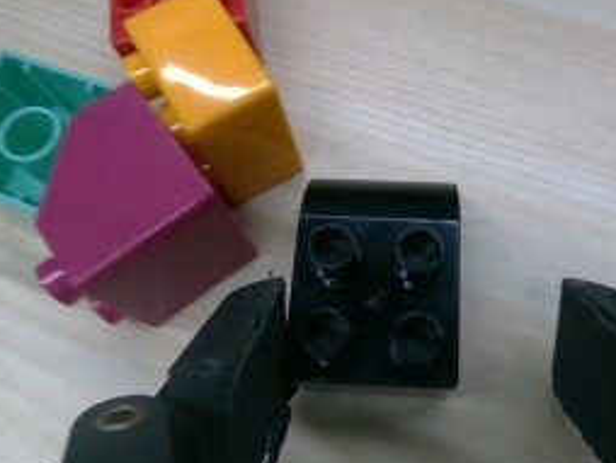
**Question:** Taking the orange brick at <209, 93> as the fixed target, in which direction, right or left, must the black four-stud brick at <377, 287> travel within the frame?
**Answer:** left

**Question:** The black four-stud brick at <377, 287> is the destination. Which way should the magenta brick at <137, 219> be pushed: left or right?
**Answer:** right

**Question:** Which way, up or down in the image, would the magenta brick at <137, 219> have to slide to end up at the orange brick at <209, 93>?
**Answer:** up

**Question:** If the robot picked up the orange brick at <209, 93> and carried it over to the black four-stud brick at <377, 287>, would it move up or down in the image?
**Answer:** down

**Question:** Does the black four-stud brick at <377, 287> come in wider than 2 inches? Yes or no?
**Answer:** No.

